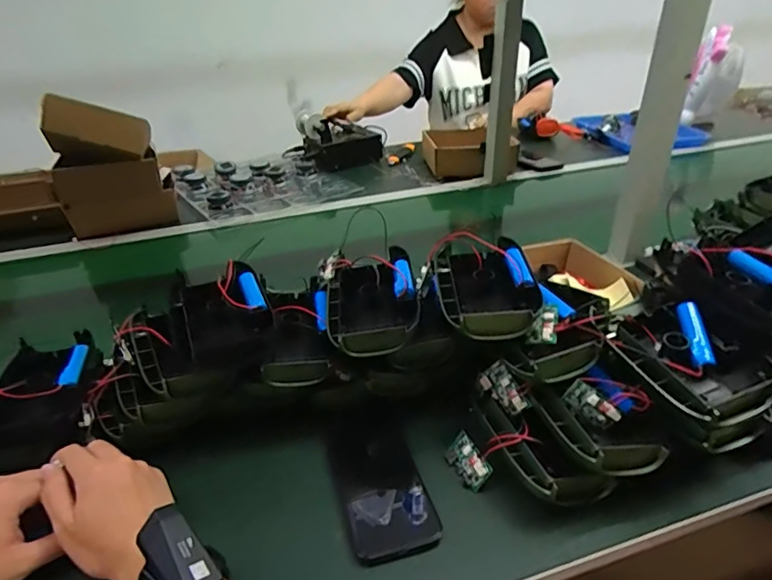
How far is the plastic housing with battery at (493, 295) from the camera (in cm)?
54.2
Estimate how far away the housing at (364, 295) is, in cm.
56.6
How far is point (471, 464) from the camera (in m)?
0.507
